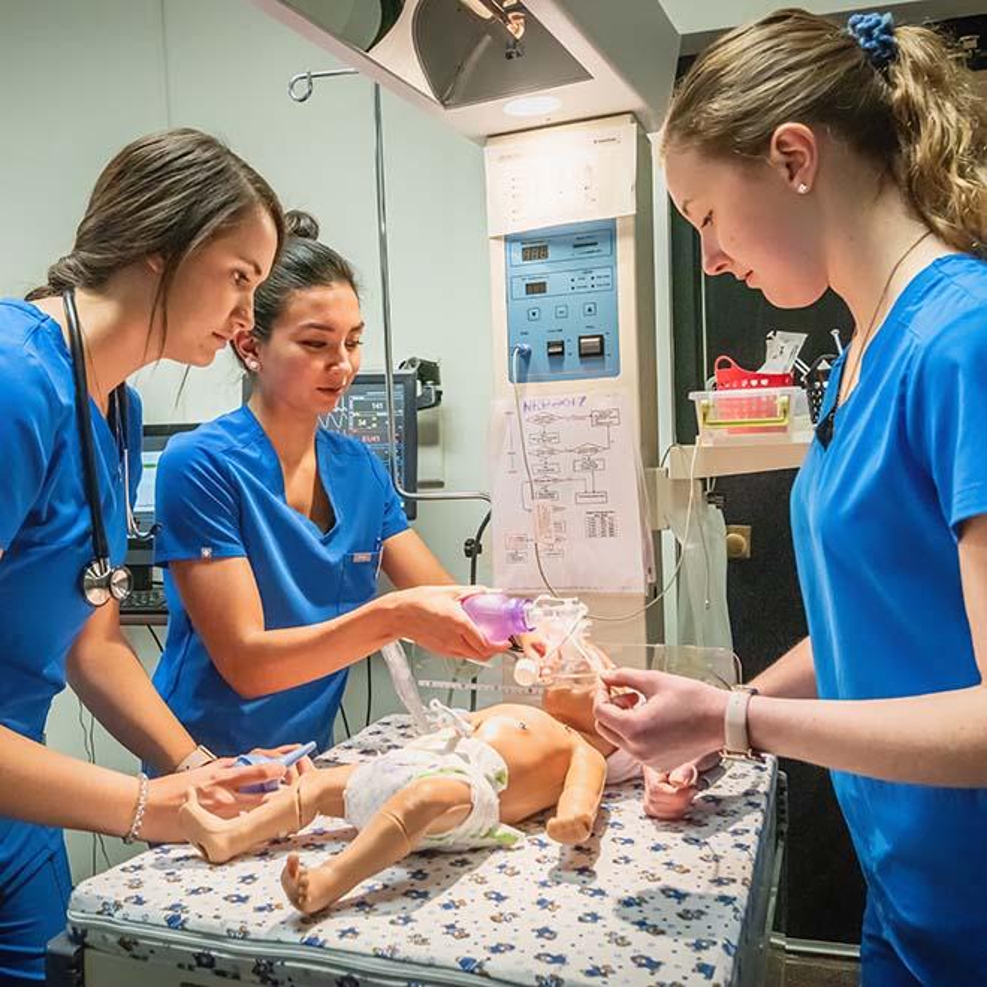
range to the baby mannequin: 1.58 meters
range to point 534,640: 1.92 meters
range to point 45,364: 1.61 meters
range to point 616,549: 2.27 meters
range to point 304,298: 2.03 meters
point-to-point distance the baby mannequin @ 431,796–point 616,549: 0.77 meters
d(point 45,364, point 534,640): 0.68 meters
